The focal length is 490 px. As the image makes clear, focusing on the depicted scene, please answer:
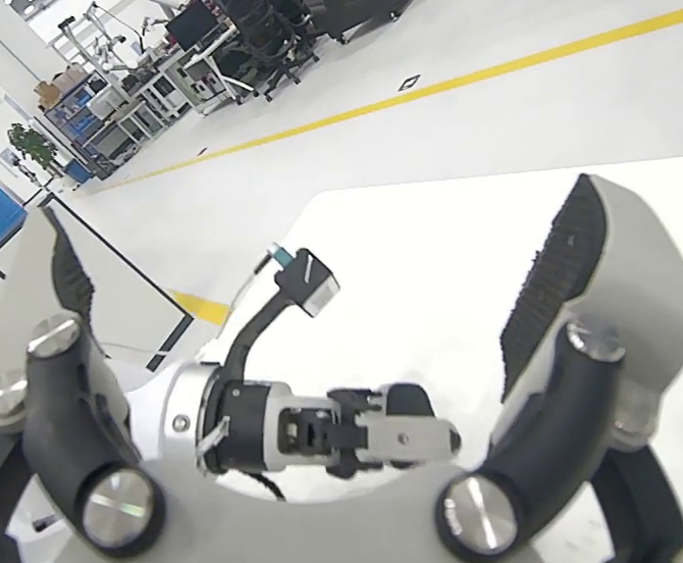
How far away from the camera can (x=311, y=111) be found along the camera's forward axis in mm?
3541

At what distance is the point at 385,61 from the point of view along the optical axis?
3.24m

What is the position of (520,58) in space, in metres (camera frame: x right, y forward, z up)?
(0.836, 2.151, 1.012)

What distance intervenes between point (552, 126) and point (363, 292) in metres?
1.45

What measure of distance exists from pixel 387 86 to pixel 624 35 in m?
1.40

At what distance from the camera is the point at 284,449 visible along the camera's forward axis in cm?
31.0

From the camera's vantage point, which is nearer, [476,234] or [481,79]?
[476,234]

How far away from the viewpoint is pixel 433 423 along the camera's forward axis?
1.081ft

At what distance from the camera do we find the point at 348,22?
383.7 centimetres

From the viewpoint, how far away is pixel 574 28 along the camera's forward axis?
6.613ft

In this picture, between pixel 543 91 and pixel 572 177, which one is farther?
pixel 543 91

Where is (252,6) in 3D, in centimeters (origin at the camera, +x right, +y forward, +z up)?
(-77.4, 403.5, 252.1)

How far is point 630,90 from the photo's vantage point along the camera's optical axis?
1.58m

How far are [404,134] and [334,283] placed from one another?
2.15m

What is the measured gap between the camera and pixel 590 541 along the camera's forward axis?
0.32 metres

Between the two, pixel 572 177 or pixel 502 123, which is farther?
pixel 502 123

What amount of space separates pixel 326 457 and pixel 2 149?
6.99 meters

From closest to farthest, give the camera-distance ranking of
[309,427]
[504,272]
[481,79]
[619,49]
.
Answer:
[309,427] < [504,272] < [619,49] < [481,79]

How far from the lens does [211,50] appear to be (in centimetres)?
456.3

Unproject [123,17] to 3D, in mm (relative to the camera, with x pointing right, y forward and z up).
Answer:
(-2926, 5782, 3563)

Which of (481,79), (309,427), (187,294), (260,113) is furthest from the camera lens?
(260,113)

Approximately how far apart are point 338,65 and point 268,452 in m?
4.08

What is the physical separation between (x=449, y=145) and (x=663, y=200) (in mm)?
1722
